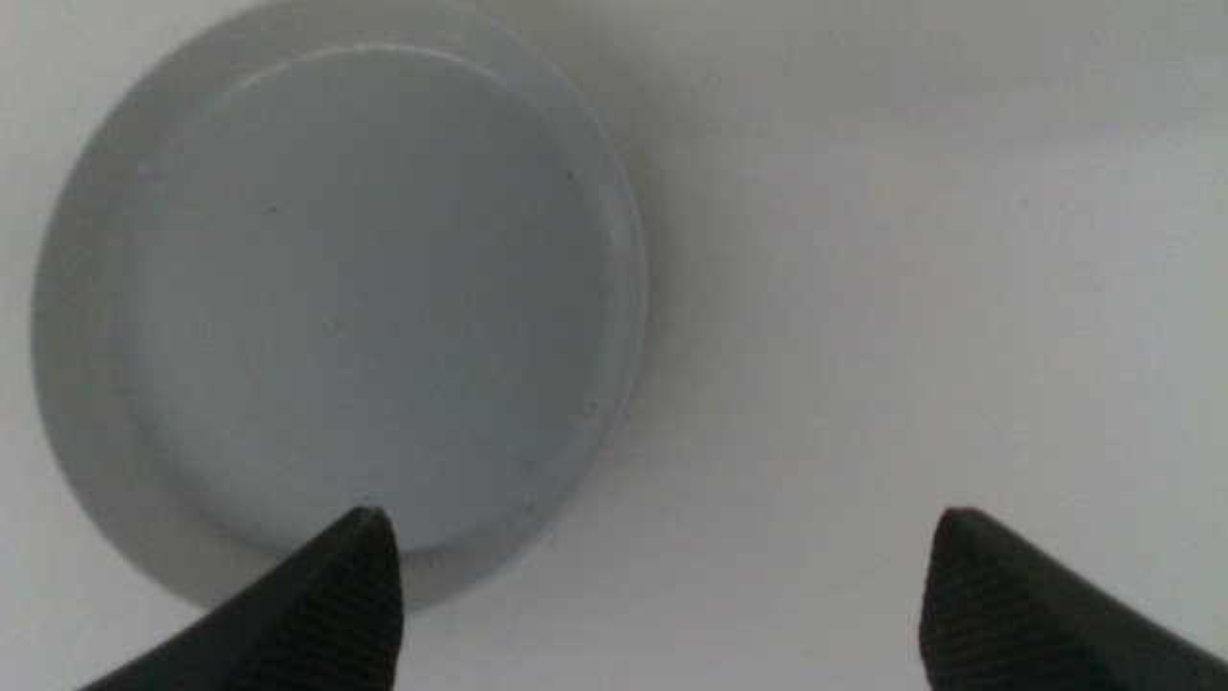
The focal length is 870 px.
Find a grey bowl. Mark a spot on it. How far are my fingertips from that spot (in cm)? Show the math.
Where the fingertips would meet: at (662, 575), depth ≈ 11.9 cm
Grey bowl: at (344, 290), depth ≈ 26.5 cm
Ahead = object depth − fingertip depth = 26.5 − 11.9 = 14.6 cm
Right of the fingertips ≈ -8.9 cm
Down from the fingertips ≈ -4.8 cm
Total distance = √(ahead² + right² + down²) = √(14.6² + (-8.9)² + (-4.8)²) = 17.8 cm
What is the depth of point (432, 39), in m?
0.269
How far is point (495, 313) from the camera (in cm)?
25.8
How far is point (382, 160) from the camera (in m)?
0.268
